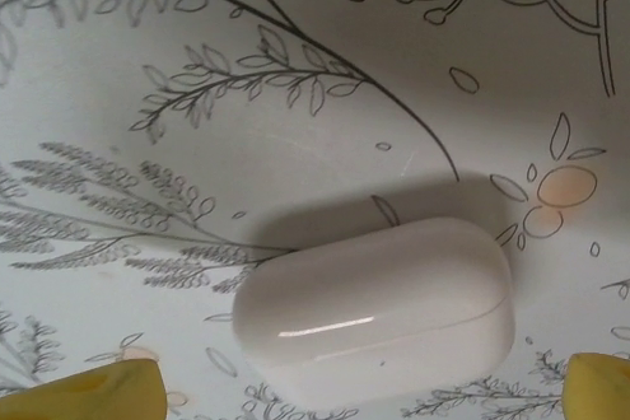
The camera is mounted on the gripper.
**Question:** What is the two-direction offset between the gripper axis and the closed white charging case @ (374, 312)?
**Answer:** Right by 0.002 m, then up by 0.009 m.

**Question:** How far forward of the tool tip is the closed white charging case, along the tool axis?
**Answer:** ~0.009 m.

